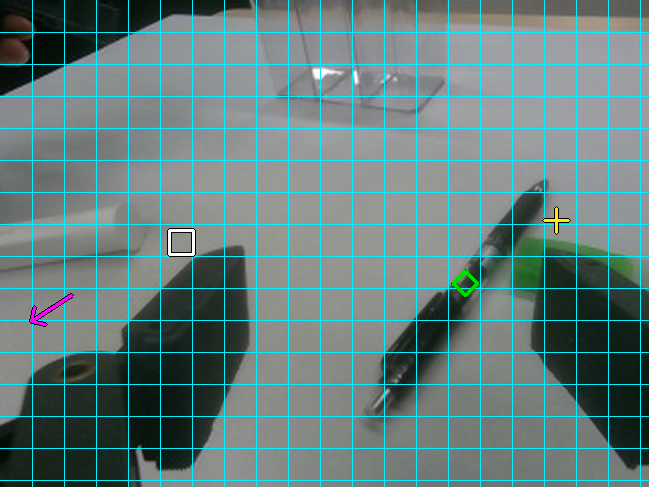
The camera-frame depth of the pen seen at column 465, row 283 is 7 inches.
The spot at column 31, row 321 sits 9 inches from the camera.
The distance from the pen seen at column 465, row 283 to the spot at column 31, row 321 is 8 inches.
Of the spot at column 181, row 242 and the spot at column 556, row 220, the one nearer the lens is the spot at column 556, row 220.
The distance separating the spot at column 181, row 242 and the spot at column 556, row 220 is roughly 8 inches.
